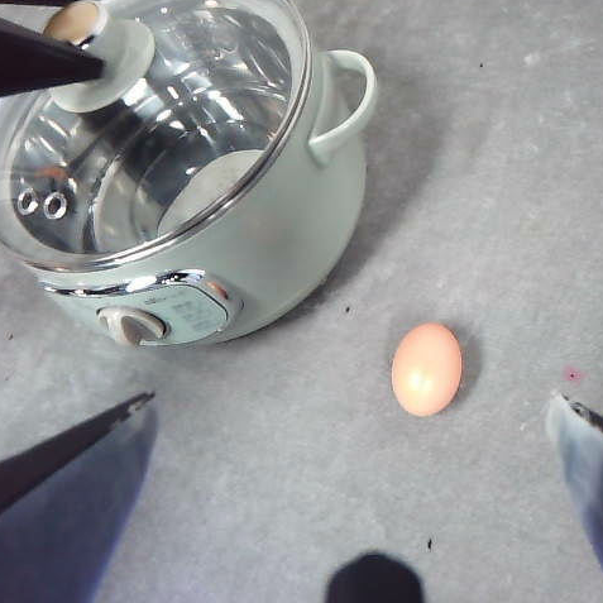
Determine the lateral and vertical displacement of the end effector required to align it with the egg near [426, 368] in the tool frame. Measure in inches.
1.4 inches right, 3.6 inches down

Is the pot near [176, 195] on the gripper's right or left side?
left

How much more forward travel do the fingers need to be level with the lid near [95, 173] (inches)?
approximately 12.8 inches

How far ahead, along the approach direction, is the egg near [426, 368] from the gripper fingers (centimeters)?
approximately 19.8 centimeters

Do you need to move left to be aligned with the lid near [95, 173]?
yep

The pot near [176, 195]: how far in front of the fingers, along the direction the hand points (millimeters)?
approximately 363 millimeters

